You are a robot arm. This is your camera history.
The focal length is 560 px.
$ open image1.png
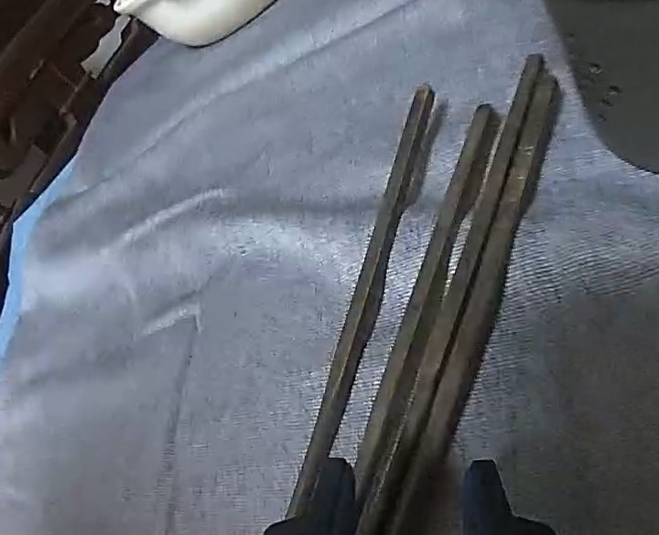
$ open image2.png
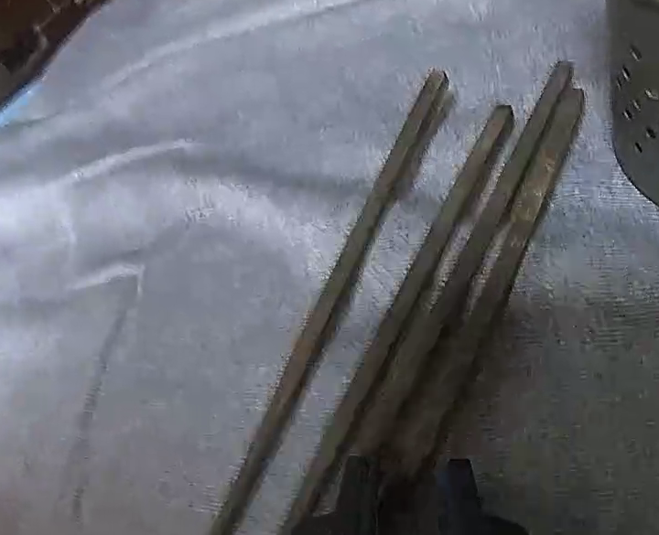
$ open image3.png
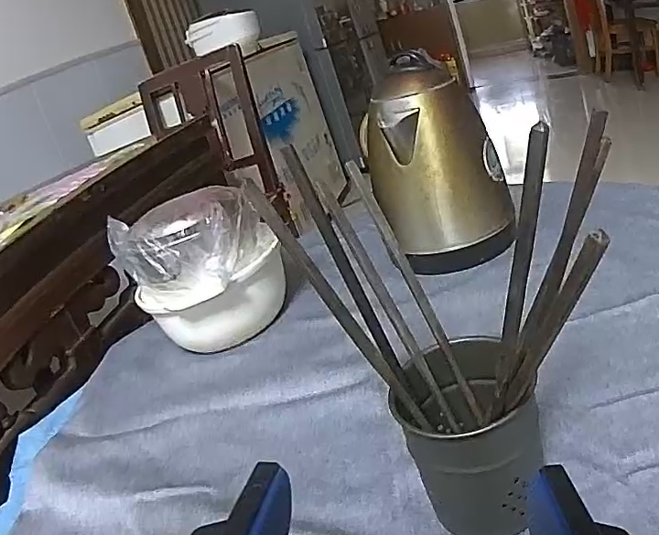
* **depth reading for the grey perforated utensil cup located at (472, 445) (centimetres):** 26
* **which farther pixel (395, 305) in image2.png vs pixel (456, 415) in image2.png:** pixel (395, 305) in image2.png
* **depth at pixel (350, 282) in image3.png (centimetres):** 30
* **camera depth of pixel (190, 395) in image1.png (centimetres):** 22
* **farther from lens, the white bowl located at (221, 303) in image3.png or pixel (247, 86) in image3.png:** pixel (247, 86) in image3.png
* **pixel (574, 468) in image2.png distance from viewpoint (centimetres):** 11
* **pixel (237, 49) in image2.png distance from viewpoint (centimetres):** 30
